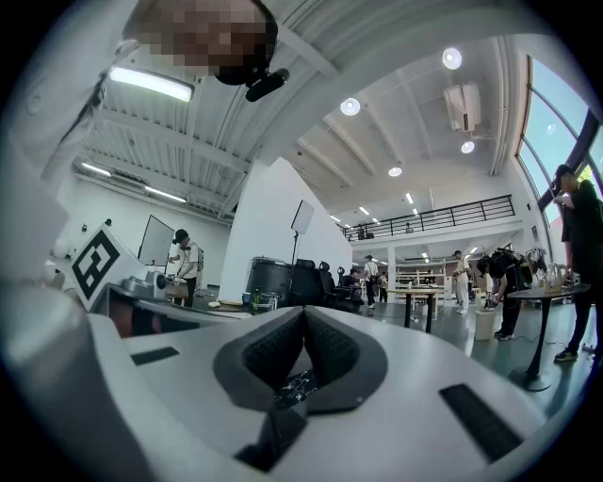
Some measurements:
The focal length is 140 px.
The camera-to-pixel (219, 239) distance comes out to 4.44 meters.
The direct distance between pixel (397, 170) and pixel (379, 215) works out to 3.90 meters.
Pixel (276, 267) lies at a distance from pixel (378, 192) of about 6.28 meters.
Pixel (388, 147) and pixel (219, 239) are 7.23 meters apart.
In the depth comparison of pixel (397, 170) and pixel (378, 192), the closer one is pixel (397, 170).
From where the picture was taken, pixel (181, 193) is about 3.30 meters away.
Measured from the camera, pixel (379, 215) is 7.80 meters away.
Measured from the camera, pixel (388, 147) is 4.58 meters away.
